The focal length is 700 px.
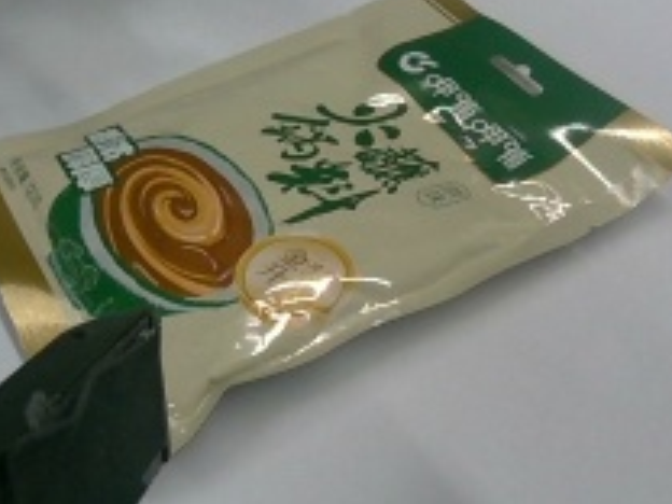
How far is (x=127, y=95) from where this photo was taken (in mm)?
247

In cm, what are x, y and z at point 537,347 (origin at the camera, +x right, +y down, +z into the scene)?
(5.4, 2.5, 18.0)

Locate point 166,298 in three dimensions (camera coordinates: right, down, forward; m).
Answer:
(-0.041, 0.012, 0.177)

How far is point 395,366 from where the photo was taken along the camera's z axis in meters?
0.179

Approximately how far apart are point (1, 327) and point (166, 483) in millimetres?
65

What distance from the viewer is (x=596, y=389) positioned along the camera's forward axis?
0.172 m

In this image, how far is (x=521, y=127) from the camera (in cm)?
22.0

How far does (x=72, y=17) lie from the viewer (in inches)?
10.89

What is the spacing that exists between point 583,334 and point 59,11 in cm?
22.5

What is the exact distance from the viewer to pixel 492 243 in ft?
0.621

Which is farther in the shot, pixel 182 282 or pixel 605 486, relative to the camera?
pixel 182 282

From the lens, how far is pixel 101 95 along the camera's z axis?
0.248m

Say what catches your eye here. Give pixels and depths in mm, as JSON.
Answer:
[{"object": "pouch", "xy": [295, 208], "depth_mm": 195}]

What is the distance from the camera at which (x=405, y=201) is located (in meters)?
0.198

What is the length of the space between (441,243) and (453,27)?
0.344 feet

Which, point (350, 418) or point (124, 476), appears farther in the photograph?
point (350, 418)

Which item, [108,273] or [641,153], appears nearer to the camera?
[108,273]

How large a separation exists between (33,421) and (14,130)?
193mm
